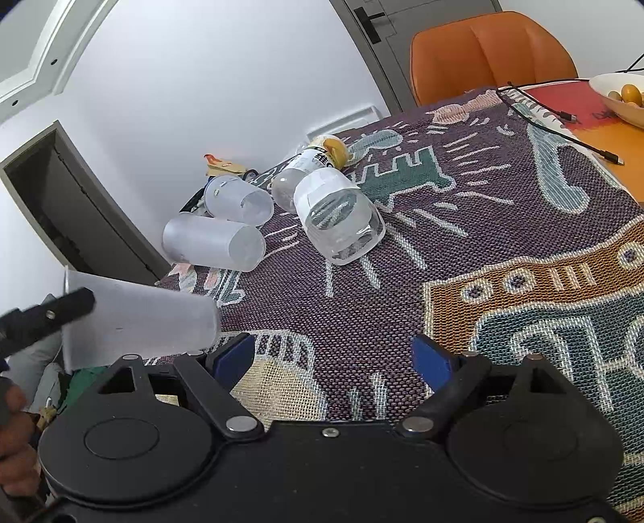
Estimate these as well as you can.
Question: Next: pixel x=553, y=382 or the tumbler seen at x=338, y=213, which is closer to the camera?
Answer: pixel x=553, y=382

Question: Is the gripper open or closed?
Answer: The gripper is open.

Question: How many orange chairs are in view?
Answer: There is one orange chair.

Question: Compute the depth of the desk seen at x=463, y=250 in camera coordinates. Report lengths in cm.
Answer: 21 centimeters

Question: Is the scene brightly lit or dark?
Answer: Brightly lit

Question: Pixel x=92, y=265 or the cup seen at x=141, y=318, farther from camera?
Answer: pixel x=92, y=265

